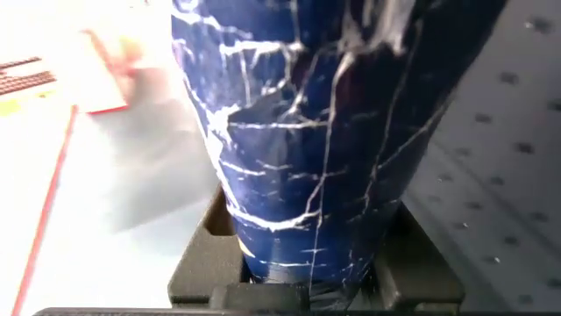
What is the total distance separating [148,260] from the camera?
0.742ft

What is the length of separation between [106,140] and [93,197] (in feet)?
0.265

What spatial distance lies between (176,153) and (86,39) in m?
0.139

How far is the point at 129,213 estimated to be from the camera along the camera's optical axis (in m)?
0.256

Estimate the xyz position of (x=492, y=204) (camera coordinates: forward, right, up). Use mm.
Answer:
(170, 127, -28)

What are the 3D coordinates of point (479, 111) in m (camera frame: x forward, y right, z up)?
(0.163, 0.114, 0.027)

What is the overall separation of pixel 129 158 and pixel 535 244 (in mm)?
333

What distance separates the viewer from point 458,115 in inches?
7.01

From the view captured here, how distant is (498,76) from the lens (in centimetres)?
14.8

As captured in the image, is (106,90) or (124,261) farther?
(106,90)

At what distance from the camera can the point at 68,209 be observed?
25.9cm

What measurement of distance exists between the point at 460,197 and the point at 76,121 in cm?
40.0

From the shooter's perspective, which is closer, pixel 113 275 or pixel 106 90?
pixel 113 275

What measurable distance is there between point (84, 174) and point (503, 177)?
0.344 metres

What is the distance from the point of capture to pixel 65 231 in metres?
0.244

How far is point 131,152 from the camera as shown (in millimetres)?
309

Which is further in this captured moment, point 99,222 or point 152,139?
point 152,139

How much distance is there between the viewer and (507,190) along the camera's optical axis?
0.158 m

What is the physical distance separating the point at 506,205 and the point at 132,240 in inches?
10.40

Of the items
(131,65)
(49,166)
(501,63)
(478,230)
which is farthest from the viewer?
(131,65)

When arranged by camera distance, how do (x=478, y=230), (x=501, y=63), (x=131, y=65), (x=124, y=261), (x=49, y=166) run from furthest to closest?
(x=131, y=65), (x=49, y=166), (x=124, y=261), (x=478, y=230), (x=501, y=63)

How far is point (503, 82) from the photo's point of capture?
14.6cm

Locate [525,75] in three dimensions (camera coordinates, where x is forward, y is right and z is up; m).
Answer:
(0.136, 0.117, 0.039)
